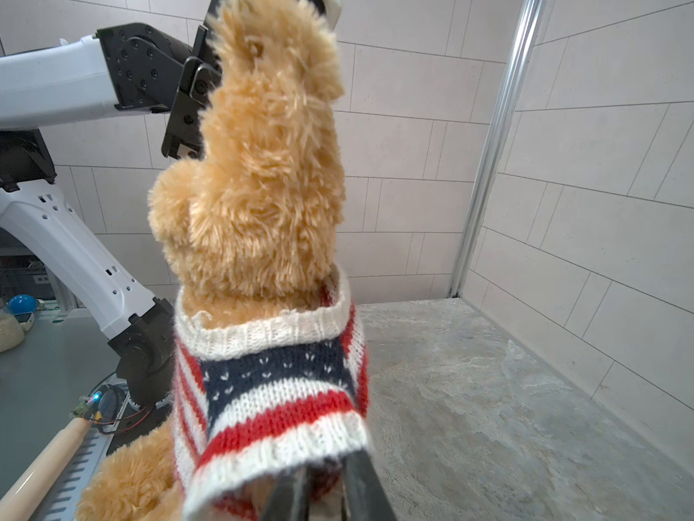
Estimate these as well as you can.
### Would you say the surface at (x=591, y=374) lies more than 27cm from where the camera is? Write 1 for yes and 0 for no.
1

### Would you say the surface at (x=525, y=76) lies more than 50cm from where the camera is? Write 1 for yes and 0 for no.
1

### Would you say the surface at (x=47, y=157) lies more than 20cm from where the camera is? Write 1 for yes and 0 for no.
1

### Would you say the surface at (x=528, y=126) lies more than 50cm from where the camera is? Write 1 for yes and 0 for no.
1

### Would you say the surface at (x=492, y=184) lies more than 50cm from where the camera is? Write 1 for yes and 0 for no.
1

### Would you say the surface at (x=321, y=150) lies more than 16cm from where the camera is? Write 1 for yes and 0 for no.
0

